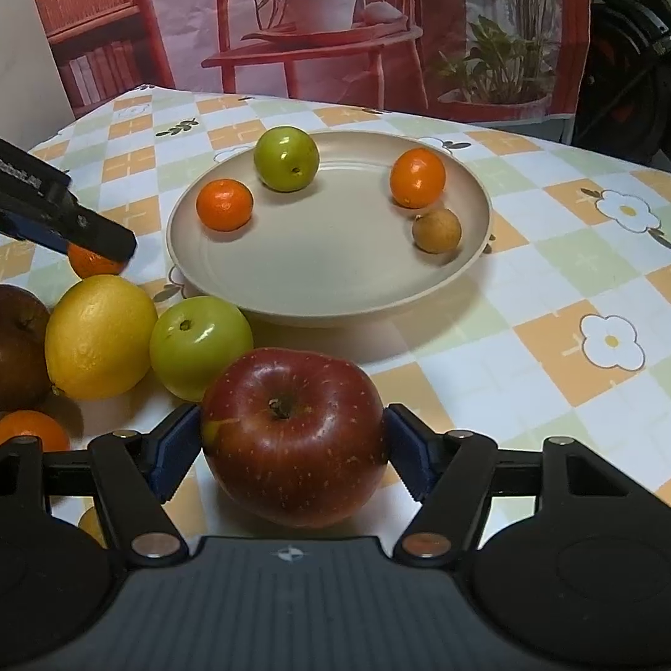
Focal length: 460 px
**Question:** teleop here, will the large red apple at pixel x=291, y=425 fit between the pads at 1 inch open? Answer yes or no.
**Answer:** no

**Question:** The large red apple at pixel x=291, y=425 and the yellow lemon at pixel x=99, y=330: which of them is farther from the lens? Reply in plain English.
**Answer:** Probably the yellow lemon.

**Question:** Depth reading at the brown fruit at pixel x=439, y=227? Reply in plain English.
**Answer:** 9.6 inches, roughly.

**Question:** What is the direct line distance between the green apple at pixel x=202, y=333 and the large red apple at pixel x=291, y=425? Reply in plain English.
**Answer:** Straight line: 3.3 inches.

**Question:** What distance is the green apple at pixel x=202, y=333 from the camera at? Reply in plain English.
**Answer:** It's roughly 7.5 inches from the lens.

